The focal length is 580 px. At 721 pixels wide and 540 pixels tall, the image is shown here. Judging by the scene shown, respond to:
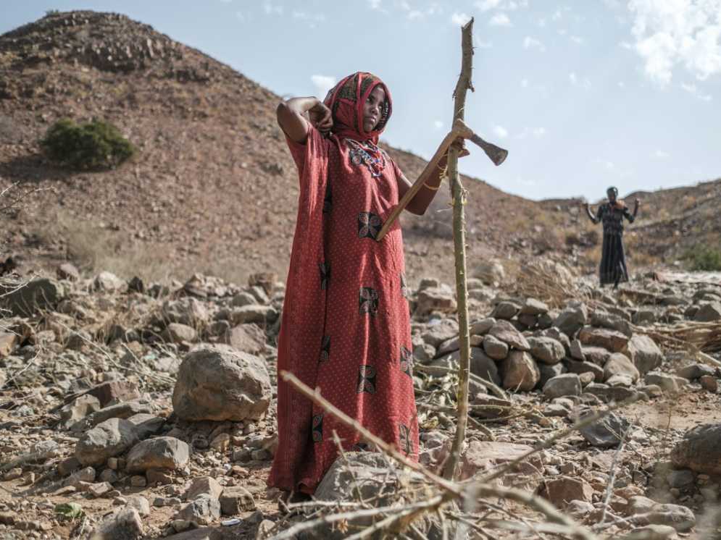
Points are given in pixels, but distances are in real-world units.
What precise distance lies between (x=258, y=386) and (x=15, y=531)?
1.37 metres

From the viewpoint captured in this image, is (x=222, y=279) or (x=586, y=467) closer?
(x=586, y=467)

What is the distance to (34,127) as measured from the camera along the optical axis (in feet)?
66.8

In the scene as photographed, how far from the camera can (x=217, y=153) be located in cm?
2102

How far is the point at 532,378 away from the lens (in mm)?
4204

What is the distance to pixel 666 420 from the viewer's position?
11.1ft

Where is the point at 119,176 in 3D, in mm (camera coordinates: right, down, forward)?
(-7742, -2990, 18801)

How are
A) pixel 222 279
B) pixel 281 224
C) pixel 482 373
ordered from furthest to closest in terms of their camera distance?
pixel 281 224
pixel 222 279
pixel 482 373

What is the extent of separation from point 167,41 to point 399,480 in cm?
3208

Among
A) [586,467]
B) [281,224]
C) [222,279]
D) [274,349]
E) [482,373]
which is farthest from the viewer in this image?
[281,224]

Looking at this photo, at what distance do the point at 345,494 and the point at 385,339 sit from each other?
75 centimetres

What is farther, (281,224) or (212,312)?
(281,224)

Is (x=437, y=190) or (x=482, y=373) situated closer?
(x=437, y=190)

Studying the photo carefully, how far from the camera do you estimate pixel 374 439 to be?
1.15 m

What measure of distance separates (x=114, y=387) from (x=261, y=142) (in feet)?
64.8

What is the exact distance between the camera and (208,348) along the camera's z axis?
3.32m

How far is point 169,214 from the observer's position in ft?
56.6

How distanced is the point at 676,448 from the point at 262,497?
72.0 inches

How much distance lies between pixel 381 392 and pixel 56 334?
3.69 metres

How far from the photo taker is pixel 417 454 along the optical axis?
7.88 ft

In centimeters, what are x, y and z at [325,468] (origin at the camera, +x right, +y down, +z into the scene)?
(-14, 79, 231)

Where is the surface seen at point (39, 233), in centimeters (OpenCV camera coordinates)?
(-804, -92, 1472)

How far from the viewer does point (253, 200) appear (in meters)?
18.8
